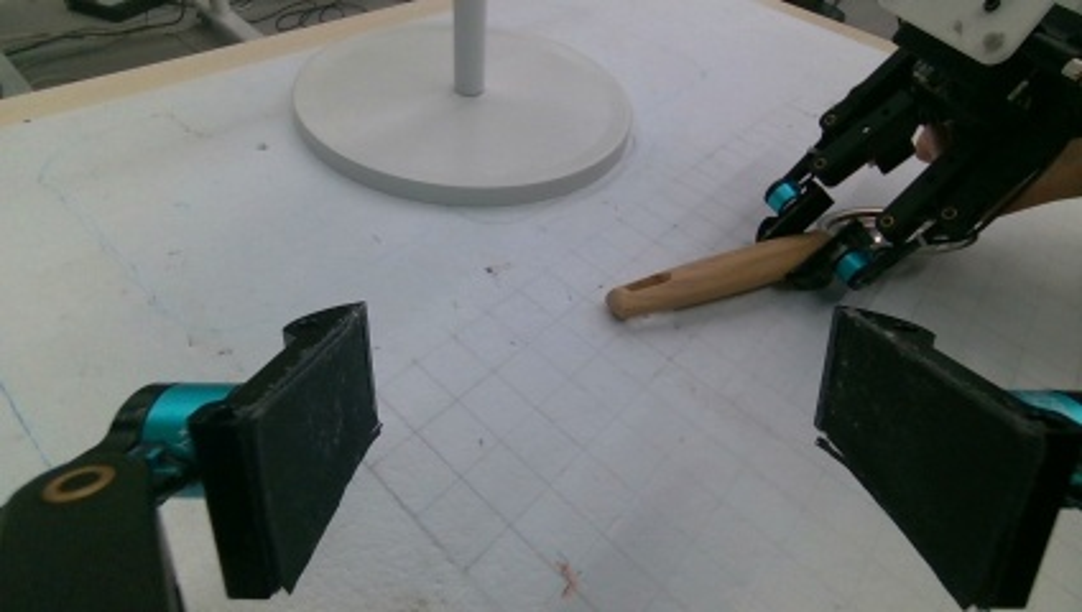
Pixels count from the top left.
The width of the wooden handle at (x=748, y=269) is 1.9 cm.
